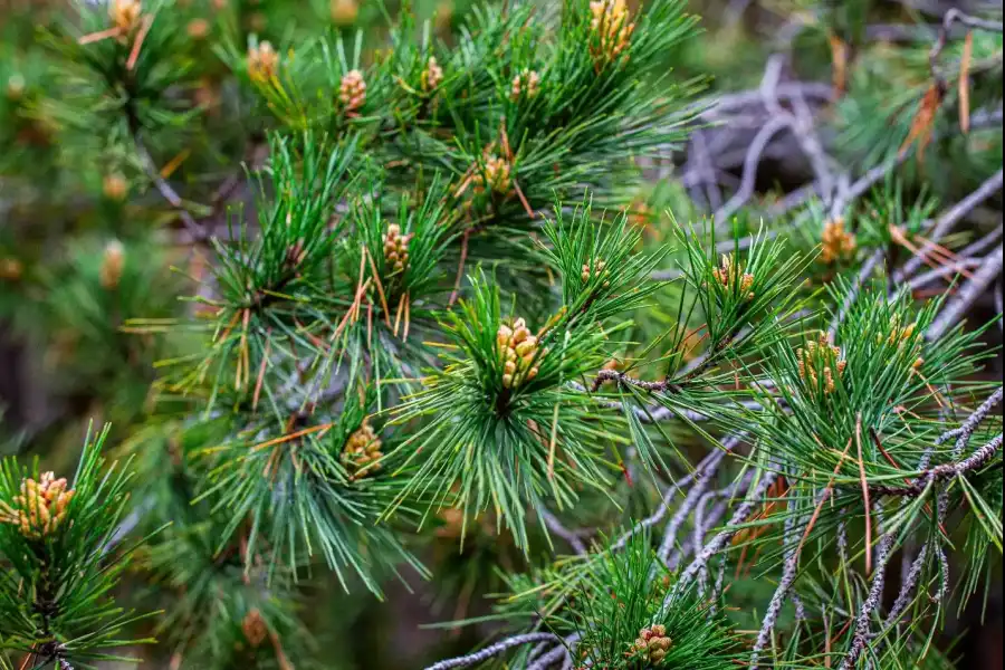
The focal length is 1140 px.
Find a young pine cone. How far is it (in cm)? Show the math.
Pixel: (517, 353)
Edge pixels: (514, 321), (519, 384)
Size in the image = √((519 - 514)² + (384 - 321)²) = 63 px
True size ≈ 3.2 cm
Depth = focal length × true size / size in the image = 1140 × 3.2 / 63 = 57.9 cm
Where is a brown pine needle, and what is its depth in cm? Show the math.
Pixel: (864, 496)
Edge pixels: (858, 415), (871, 573)
Size in the image = √((871 - 858)² + (573 - 415)²) = 159 px
True size ≈ 7.6 cm
Depth = focal length × true size / size in the image = 1140 × 7.6 / 159 = 54.5 cm
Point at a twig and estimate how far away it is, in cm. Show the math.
Pixel: (721, 536)
Edge pixels: (660, 613), (775, 474)
Size in the image = √((775 - 660)² + (613 - 474)²) = 180 px
True size ≈ 10.3 cm
Depth = focal length × true size / size in the image = 1140 × 10.3 / 180 = 65.2 cm
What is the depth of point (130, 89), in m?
0.876
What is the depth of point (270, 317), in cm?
70.5
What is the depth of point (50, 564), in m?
0.615
